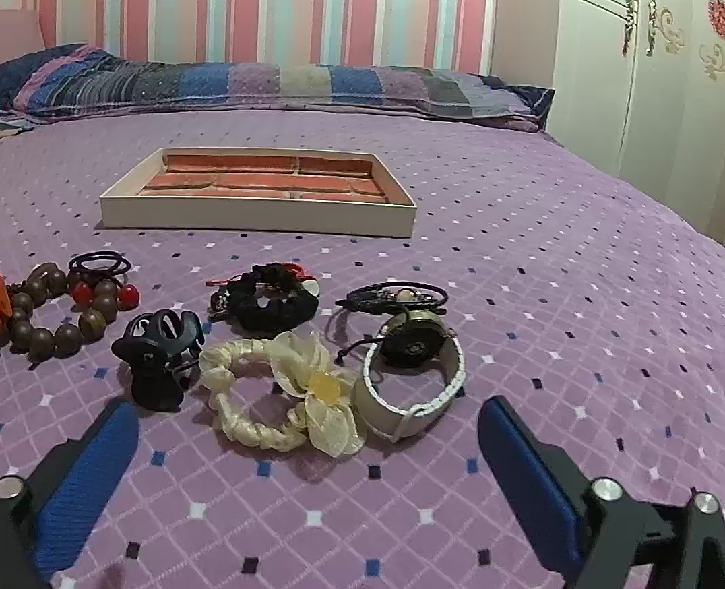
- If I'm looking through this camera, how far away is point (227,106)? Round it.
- ~113 centimetres
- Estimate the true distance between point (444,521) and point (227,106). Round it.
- ~125 centimetres
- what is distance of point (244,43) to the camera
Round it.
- ~158 centimetres
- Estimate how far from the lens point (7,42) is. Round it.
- ~106 centimetres
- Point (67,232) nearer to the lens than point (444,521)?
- no
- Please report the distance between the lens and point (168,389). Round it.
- ~20 centimetres
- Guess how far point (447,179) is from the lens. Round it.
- ~64 centimetres
